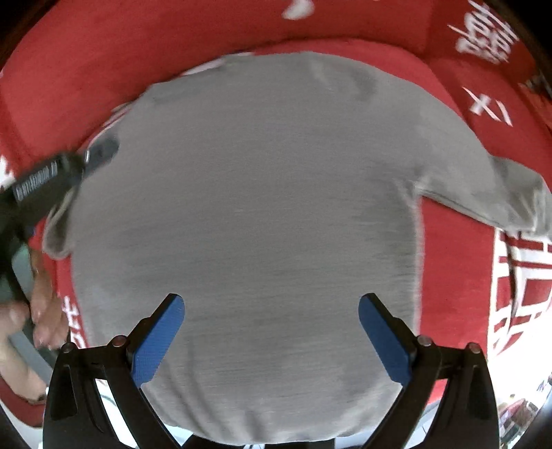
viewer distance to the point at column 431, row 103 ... 6.1 in
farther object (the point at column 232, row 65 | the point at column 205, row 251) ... the point at column 232, row 65
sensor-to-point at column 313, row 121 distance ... 7.0 in
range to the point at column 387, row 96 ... 6.4 in
